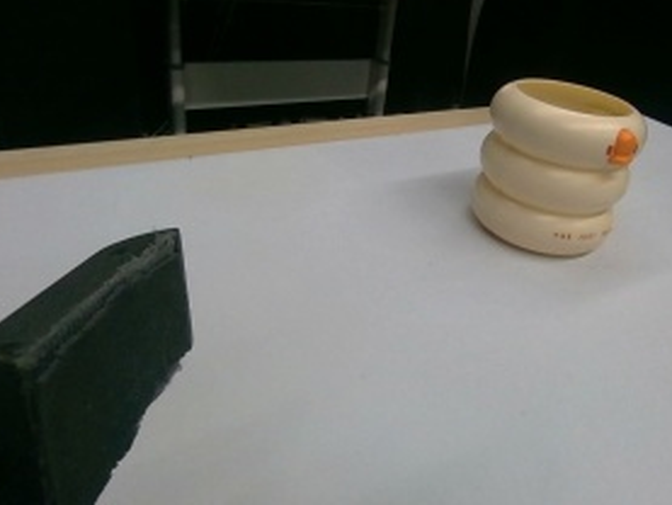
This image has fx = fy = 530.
**Question:** how wide would u say the cup located at (556, 166) is
In cm, please. A rough figure will do.
**Answer:** about 10 cm

